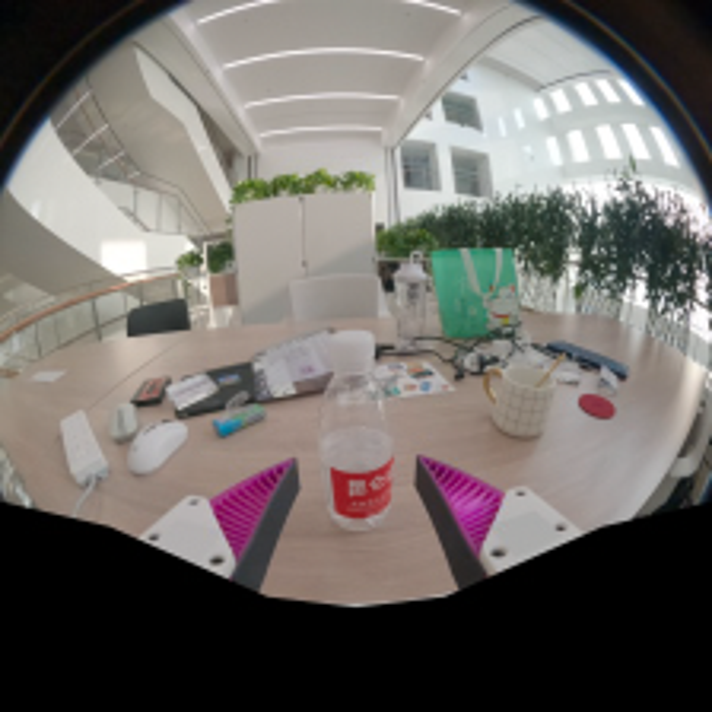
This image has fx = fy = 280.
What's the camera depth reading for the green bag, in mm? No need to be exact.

approx. 722 millimetres

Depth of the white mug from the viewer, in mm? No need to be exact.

approx. 310 millimetres

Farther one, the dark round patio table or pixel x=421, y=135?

dark round patio table not found

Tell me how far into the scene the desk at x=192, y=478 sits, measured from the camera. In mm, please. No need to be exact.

approx. 269 millimetres

